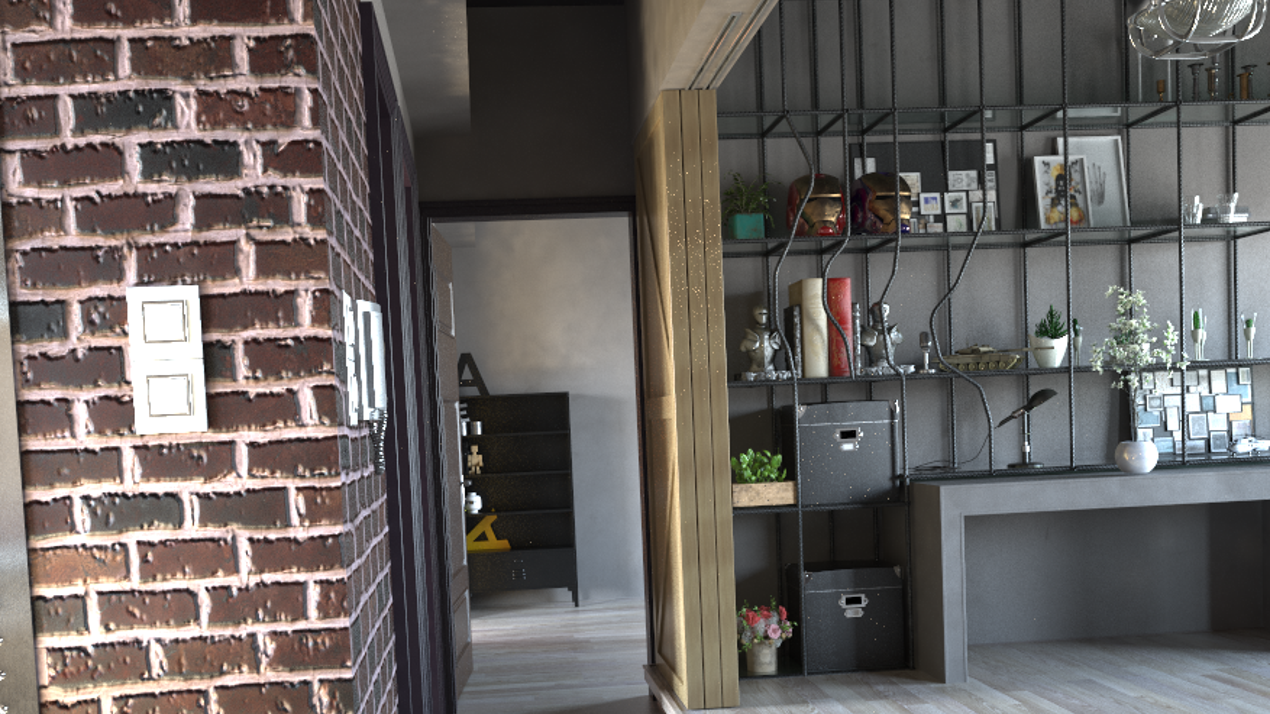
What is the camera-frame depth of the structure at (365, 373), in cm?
282.8
